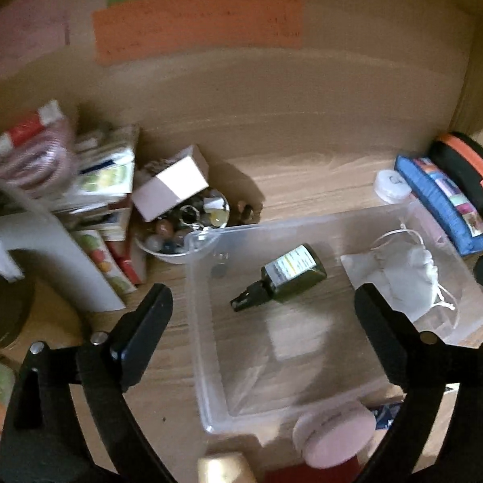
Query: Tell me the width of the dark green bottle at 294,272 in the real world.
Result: approximately 0.041 m
